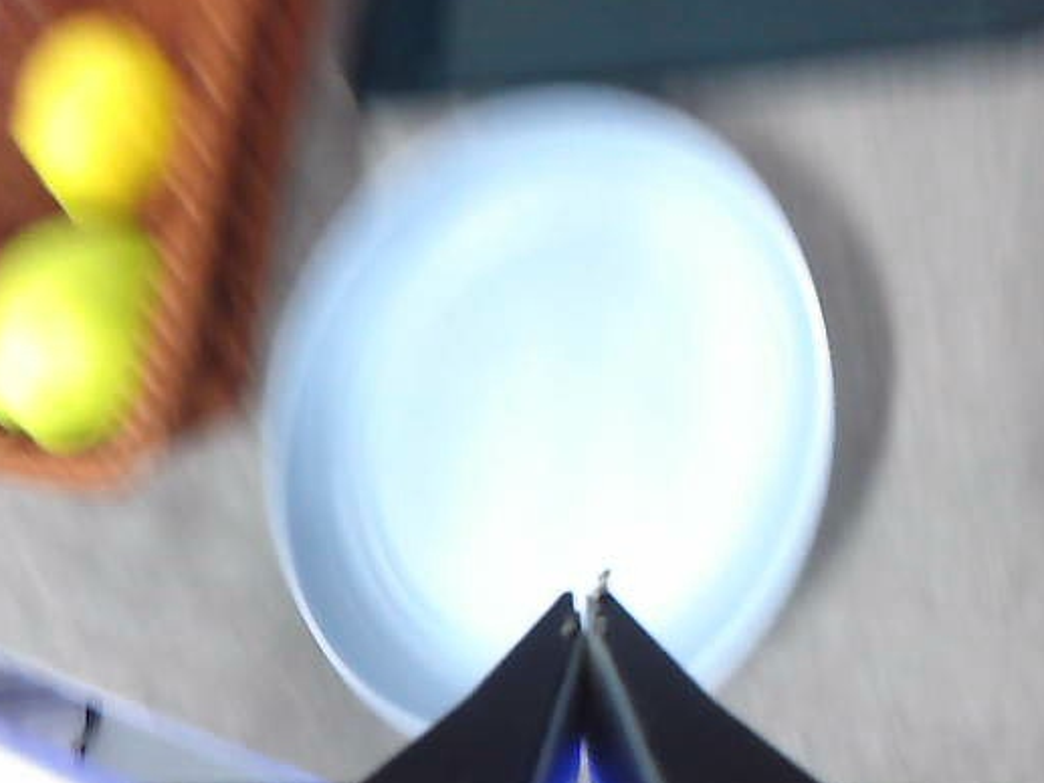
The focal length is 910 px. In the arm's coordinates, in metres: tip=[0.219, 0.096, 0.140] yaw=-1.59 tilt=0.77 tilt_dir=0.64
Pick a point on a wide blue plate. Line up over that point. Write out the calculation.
Wide blue plate: at (552, 376)
Spot straight below the gripper: (847, 652)
Error right in the picture ≈ -0.091 m
Error up in the picture ≈ 0.086 m
Picture right, in the arm's axes = (cos(yaw), sin(yaw)) = (cos(-1.59), sin(-1.59)) = (-0.019, -1.000)
Picture up, in the arm's axes = (-sin(yaw), cos(yaw)) = (1.000, -0.019)
Move = error right × picture right + error up × picture up = -0.091 × (-0.019, -1.000) + 0.086 × (1.000, -0.019) = (0.088, 0.089) m
New position = tip + move = (0.219, 0.096) + (0.088, 0.089) = (0.307, 0.185) m
Length of the move = √(0.088² + 0.089²) = 0.125 m
Lined up before the move (within 0.02 m)? 0.125 ≥ 0.02, so no
